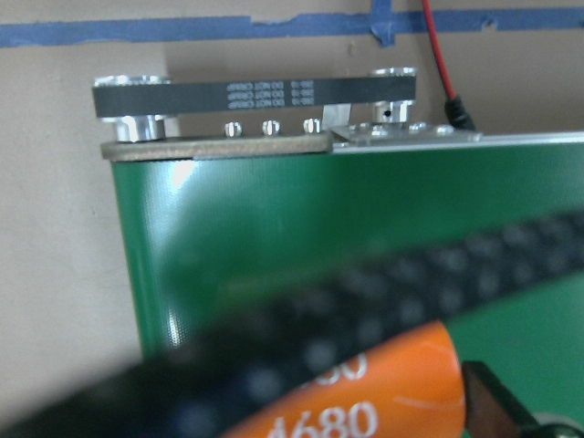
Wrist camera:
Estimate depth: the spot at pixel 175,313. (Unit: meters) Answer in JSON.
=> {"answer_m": 0.162}
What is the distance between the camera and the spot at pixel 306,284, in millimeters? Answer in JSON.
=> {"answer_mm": 161}
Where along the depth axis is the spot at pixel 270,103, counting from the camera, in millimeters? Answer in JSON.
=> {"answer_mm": 154}
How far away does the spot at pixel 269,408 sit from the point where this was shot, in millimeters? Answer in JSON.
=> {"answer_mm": 129}
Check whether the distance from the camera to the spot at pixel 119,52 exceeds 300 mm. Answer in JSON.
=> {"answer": false}
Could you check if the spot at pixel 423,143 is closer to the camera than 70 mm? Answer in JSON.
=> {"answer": false}
